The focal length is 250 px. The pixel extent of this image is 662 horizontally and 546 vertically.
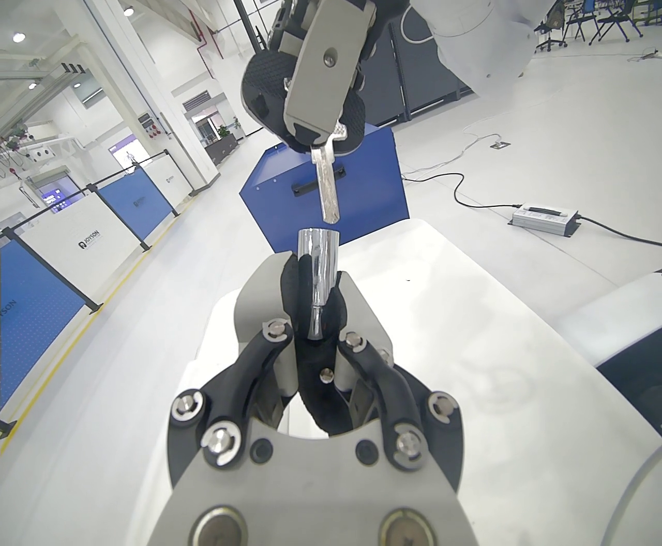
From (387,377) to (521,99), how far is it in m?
4.191

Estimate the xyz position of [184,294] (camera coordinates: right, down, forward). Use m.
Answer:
(-1.204, 0.152, 2.225)

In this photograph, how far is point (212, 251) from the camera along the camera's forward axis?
2776 millimetres

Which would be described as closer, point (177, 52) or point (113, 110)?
point (113, 110)

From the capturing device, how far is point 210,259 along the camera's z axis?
261.4cm

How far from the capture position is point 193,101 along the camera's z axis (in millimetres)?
6408

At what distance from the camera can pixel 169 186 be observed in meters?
5.130

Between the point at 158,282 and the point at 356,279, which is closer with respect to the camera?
the point at 356,279

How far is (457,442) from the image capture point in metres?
0.064

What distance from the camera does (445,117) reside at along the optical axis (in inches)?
126.65

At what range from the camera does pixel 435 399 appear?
0.073 m

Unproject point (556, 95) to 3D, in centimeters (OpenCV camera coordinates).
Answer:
(266.5, -203.7, 247.7)

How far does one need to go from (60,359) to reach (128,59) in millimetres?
4932

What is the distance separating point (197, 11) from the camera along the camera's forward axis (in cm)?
530.7

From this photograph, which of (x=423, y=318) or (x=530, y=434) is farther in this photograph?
(x=423, y=318)

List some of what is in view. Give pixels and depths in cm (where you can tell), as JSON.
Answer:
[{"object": "silver key", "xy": [327, 186]}, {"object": "chrome cylinder lock", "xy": [316, 279], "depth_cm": 11.5}]

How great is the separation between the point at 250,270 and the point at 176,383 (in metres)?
1.003

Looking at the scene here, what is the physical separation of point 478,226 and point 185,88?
26.387 ft
